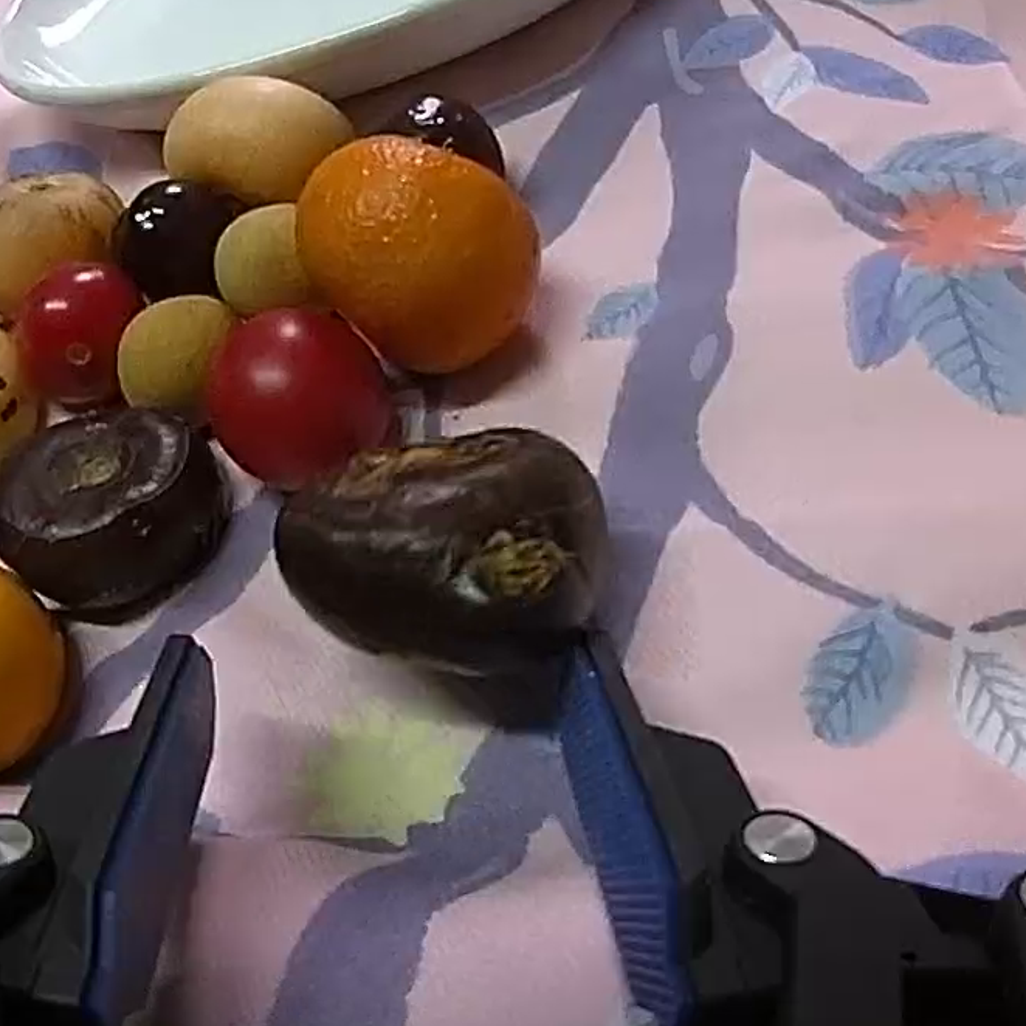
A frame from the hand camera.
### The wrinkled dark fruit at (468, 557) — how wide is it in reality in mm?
approximately 29 mm

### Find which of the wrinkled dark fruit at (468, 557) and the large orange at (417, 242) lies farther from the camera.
the large orange

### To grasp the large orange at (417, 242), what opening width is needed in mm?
approximately 45 mm

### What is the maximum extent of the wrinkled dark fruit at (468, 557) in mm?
approximately 42 mm

